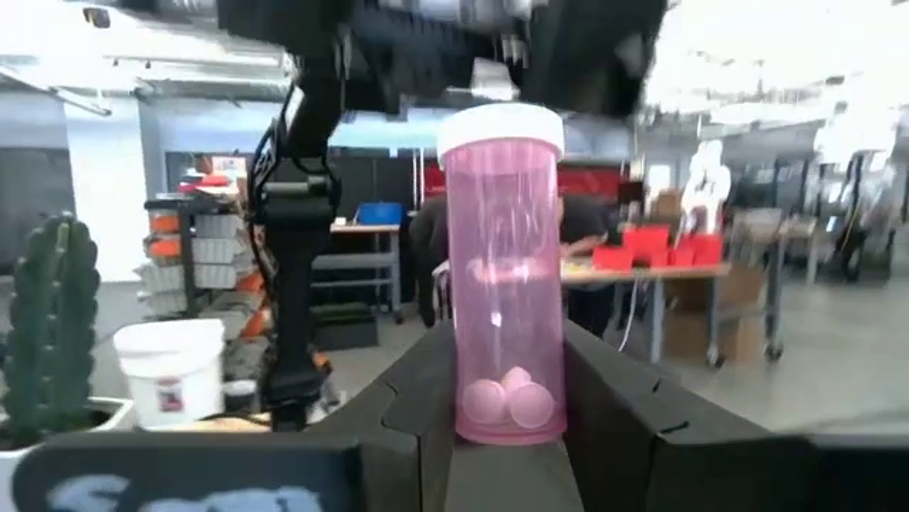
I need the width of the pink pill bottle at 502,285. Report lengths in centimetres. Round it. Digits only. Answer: 2
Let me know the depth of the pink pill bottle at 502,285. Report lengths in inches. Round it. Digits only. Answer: 4
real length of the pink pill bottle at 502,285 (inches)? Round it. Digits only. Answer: 3
